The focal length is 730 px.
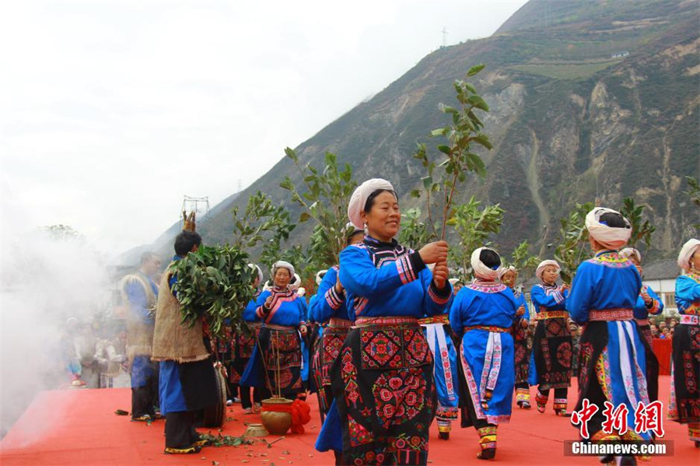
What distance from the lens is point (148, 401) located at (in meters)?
8.84

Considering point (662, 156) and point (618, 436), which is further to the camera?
point (662, 156)

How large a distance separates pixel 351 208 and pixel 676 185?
189 ft

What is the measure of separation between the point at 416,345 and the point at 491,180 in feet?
214

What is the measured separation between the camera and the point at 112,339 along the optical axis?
11398 millimetres

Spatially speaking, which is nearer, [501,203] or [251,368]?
[251,368]

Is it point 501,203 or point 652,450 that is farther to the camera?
point 501,203

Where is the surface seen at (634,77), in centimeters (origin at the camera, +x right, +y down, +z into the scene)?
(2845, -1557, 7269)

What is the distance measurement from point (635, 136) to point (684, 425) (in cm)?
6091

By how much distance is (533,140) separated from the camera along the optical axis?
74375 mm

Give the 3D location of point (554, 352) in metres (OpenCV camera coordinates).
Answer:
(2.81, 1.64, 9.95)

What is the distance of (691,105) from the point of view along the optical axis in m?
63.3

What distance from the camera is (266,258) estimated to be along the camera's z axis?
45.3 ft

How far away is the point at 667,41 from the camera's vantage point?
7538 cm

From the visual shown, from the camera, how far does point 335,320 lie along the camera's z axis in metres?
6.70

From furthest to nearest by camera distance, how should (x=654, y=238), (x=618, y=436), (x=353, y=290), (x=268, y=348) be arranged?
(x=654, y=238), (x=268, y=348), (x=618, y=436), (x=353, y=290)

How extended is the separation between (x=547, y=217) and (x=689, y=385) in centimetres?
5991

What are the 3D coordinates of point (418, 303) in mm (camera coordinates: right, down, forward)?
(378, 389, 4035)

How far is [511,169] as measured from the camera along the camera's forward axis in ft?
229

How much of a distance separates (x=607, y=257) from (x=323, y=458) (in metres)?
2.99

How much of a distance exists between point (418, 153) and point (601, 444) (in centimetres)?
253

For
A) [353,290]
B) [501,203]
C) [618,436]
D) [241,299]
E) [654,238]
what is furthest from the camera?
[501,203]

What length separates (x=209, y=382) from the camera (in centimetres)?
676
